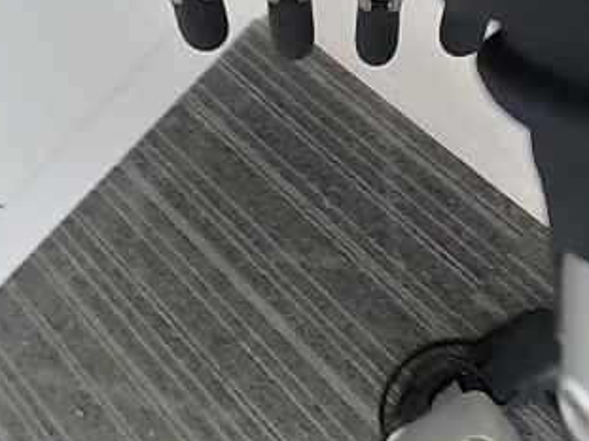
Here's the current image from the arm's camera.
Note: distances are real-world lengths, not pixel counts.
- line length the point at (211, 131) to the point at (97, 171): 151 mm
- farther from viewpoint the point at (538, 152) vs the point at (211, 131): the point at (211, 131)
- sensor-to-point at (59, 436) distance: 782 mm
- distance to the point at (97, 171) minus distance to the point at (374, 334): 130 mm
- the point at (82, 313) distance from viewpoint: 794 mm
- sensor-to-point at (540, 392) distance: 565 mm
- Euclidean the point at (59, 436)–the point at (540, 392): 561 mm
